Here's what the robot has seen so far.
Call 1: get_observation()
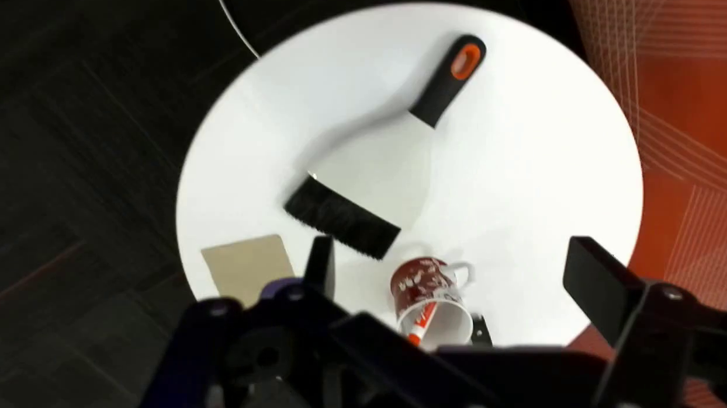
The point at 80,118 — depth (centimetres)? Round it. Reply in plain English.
The distance from the camera to the point at 80,118 is 124 cm.
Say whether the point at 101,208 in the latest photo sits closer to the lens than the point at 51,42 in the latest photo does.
No.
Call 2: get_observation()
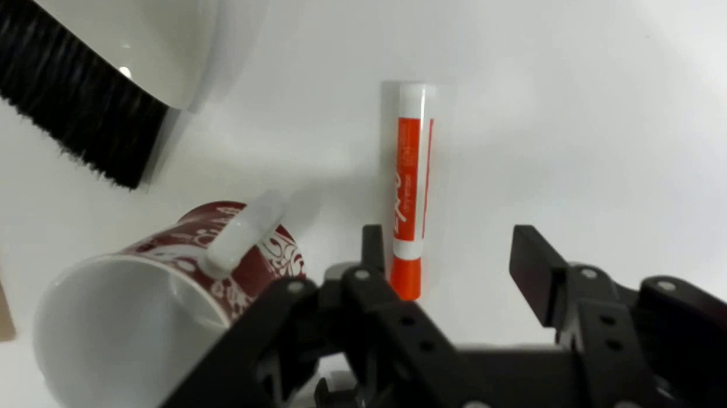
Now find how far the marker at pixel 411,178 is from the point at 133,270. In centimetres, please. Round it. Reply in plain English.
Going straight from the point at 133,270 to the marker at pixel 411,178 covers 15 cm.
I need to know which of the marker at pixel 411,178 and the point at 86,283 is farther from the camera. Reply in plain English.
Out of the marker at pixel 411,178 and the point at 86,283, the one further from the camera is the marker at pixel 411,178.
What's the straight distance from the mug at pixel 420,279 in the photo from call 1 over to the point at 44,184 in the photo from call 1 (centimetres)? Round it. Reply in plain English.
From the mug at pixel 420,279 in the photo from call 1 to the point at 44,184 in the photo from call 1 it is 131 cm.
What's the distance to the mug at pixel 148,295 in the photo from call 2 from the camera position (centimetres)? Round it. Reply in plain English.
The mug at pixel 148,295 in the photo from call 2 is at a depth of 24 cm.
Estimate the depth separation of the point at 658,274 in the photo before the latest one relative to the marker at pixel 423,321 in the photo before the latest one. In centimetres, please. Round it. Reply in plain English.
With the marker at pixel 423,321 in the photo before the latest one set to zero depth, the point at 658,274 in the photo before the latest one sits at 9 cm.
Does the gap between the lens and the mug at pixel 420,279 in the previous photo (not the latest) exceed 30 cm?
Yes.
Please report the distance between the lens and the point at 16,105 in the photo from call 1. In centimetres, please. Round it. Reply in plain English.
In camera coordinates, the point at 16,105 in the photo from call 1 has a depth of 122 cm.
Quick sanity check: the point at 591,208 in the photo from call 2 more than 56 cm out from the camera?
No.
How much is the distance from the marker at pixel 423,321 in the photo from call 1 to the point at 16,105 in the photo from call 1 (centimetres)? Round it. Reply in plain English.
The distance separating the marker at pixel 423,321 in the photo from call 1 and the point at 16,105 in the photo from call 1 is roughly 133 cm.
